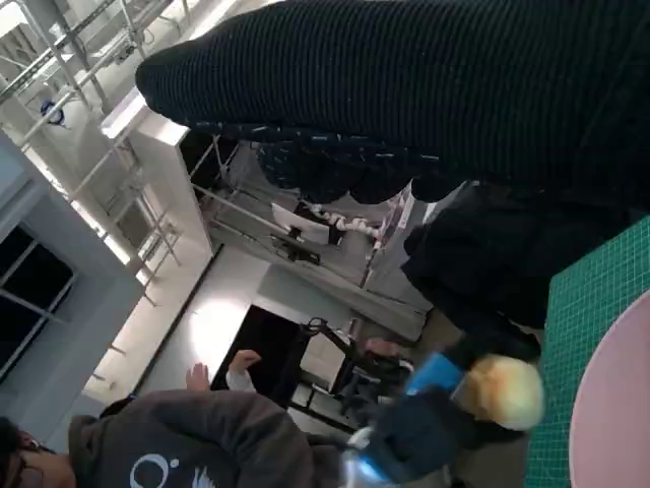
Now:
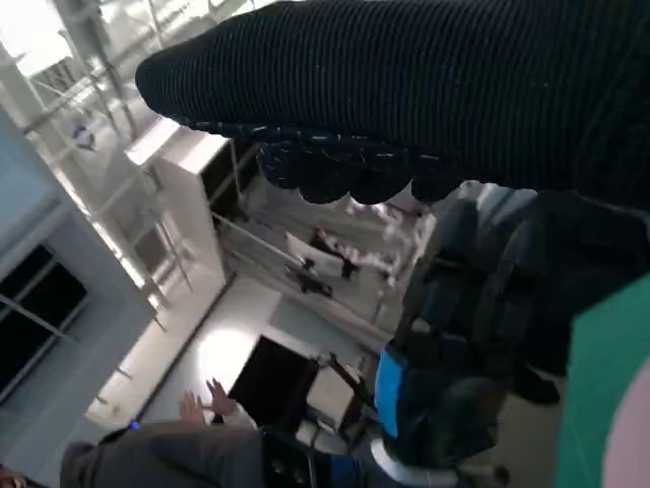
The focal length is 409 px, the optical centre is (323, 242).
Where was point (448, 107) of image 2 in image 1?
on the gripper
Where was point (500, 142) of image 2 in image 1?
on the gripper
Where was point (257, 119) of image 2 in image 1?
on the gripper
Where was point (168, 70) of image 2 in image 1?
on the gripper
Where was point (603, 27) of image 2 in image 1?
on the gripper
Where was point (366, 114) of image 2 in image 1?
on the gripper
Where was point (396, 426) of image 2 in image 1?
moved
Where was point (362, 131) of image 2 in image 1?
on the gripper
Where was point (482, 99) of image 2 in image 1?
on the gripper
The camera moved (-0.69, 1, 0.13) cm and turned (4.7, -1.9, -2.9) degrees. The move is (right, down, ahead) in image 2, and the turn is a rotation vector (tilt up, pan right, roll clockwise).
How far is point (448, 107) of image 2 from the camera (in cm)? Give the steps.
Same point in image 1: it moves with the camera, so can't triangulate
Estimated depth ≈ 5.8 cm
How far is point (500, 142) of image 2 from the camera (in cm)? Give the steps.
Same point in image 1: it moves with the camera, so can't triangulate
Estimated depth ≈ 5.8 cm
